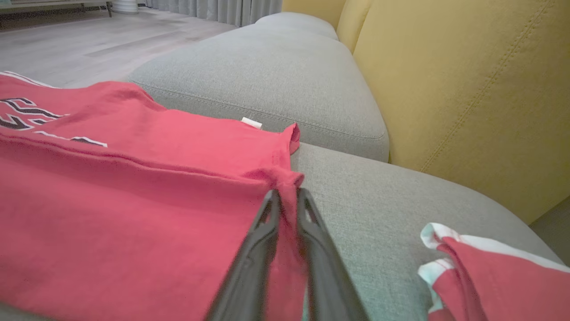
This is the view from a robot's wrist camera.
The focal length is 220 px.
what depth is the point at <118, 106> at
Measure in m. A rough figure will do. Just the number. 0.22
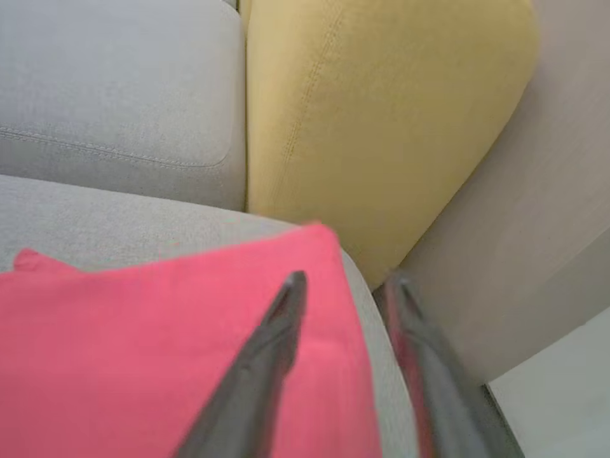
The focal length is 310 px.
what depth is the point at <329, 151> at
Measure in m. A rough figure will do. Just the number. 0.40
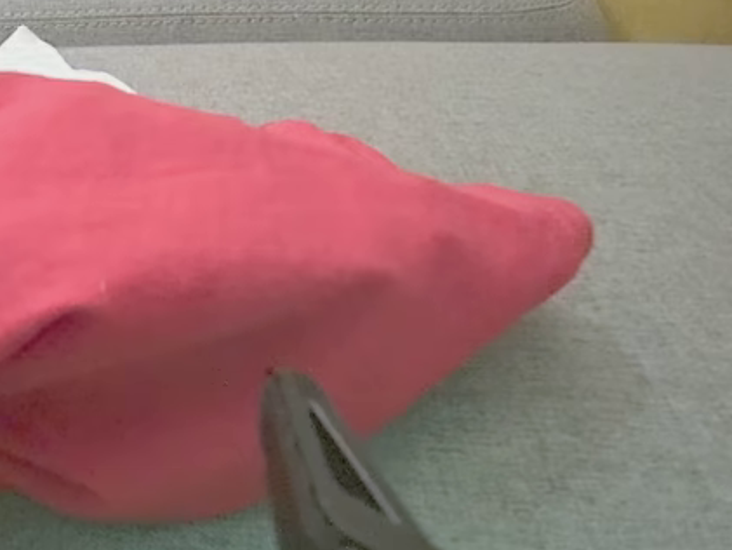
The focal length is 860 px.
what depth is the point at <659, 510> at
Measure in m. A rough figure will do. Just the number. 0.18
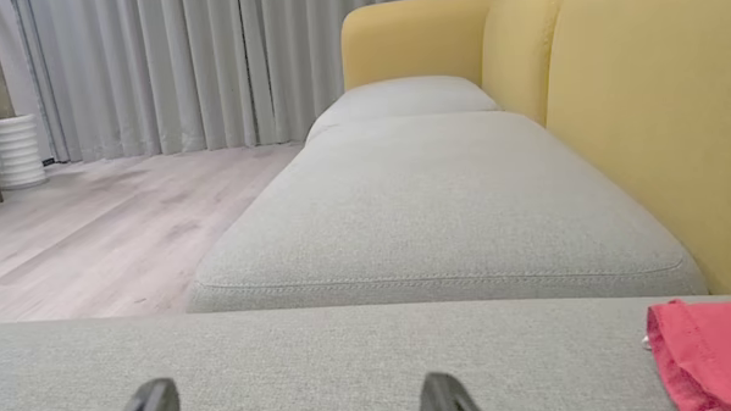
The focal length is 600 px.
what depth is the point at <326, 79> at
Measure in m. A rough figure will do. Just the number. 3.70
